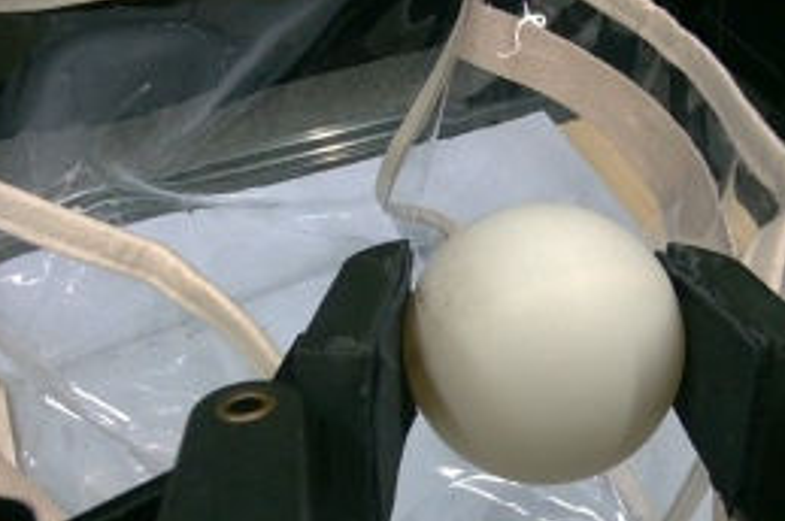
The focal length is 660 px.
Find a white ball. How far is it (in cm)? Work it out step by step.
Location: (544, 343)
Opposite edges: (521, 207), (567, 479)
Span in the image = √((567 - 521)² + (479 - 207)²) = 276 px
Physical span ≈ 3.8 cm
Distance from the camera = focal length × physical span / span in the image = 660 × 3.8 / 276 = 9.1 cm
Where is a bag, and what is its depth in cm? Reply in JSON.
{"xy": [162, 122], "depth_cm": 24.1}
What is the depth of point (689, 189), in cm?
22.3
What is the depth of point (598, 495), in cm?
30.8
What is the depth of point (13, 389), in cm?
30.4
